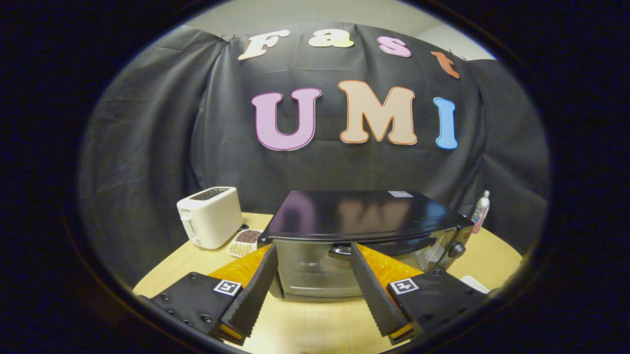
The actual distance between the small white divided dish located at (243, 242) and the white two-slot pop-up toaster located at (210, 216) is close to 13.1 cm.
The estimated depth of point (189, 170) from the camera is 62.9 cm.
Relative to the camera, point (221, 177) sits at a depth of 67.2 cm.
From where the picture was taken, the small white divided dish located at (243, 242) is about 40.9 cm away.
Point (362, 74) has a depth from the camera of 54.1 cm.
The Euclidean distance from point (227, 171) to point (311, 129) measures 44.1 cm.
